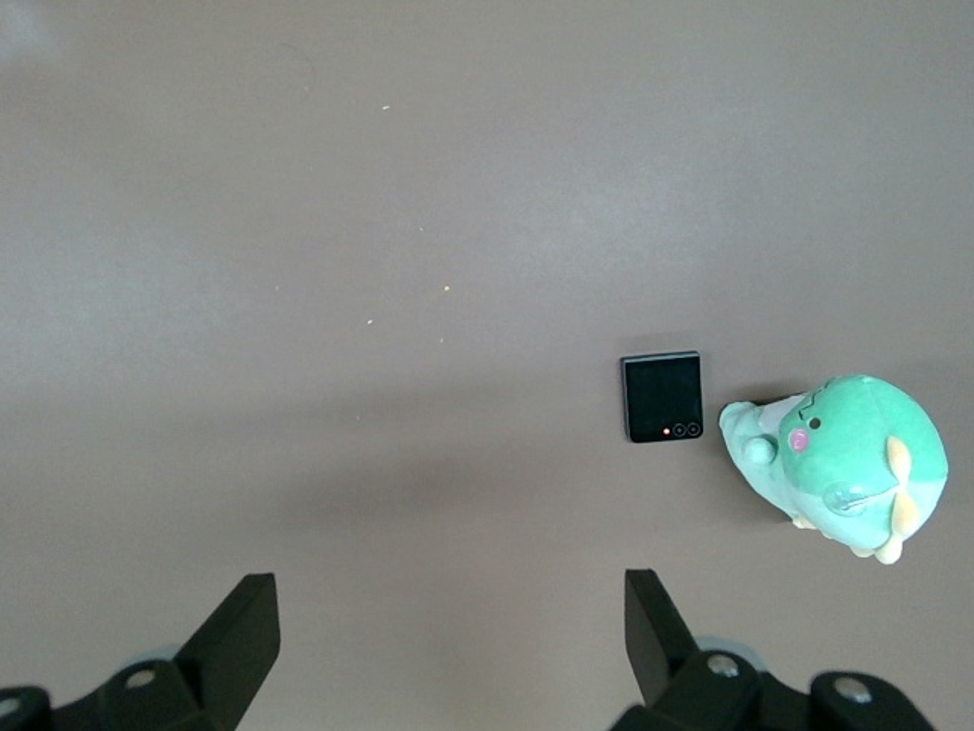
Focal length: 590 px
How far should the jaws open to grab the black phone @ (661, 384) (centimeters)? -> 7.3 cm
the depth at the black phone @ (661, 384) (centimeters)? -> 56.1 cm
